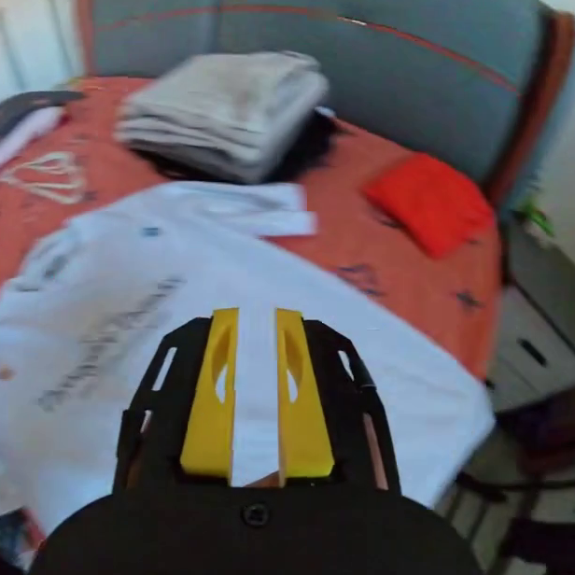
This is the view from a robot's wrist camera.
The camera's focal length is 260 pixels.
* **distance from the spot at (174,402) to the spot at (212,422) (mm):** 13
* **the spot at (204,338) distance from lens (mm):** 92
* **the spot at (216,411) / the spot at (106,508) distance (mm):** 39
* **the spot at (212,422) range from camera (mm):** 64
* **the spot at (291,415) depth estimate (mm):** 70
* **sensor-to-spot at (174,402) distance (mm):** 67
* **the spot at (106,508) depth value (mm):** 34
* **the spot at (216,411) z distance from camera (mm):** 67
